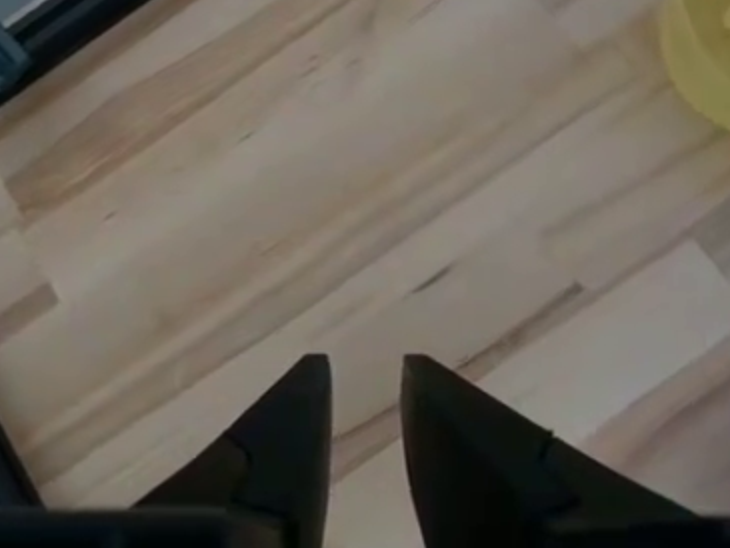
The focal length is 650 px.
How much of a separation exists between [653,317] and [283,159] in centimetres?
18.2

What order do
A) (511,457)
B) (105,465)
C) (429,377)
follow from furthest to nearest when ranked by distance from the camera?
(105,465) → (429,377) → (511,457)

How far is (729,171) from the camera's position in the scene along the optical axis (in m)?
0.30

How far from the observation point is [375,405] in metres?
0.29

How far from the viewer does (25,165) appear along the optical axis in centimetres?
31.7

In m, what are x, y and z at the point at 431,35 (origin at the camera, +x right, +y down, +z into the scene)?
(0.032, -0.116, 0.320)

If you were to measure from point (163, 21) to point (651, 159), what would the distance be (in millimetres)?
248

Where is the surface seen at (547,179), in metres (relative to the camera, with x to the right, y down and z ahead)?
(0.083, -0.043, 0.305)

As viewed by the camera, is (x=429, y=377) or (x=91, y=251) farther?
(x=91, y=251)

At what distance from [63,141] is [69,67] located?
0.04 m

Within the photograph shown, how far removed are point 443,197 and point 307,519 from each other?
9.63 inches

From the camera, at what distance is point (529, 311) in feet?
0.96

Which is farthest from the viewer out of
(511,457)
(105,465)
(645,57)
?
(645,57)

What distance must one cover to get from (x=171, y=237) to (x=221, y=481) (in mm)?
259

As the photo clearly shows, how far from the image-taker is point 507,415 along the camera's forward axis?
0.274 feet

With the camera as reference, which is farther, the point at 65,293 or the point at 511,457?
the point at 65,293

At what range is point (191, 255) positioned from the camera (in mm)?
305

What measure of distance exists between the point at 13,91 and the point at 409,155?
206mm

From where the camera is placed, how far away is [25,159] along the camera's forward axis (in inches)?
12.49

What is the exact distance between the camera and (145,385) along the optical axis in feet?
0.96

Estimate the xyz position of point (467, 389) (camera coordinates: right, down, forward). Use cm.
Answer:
(1.4, 1.6, 9.2)

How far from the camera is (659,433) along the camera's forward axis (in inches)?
11.12

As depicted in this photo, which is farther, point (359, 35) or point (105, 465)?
point (359, 35)
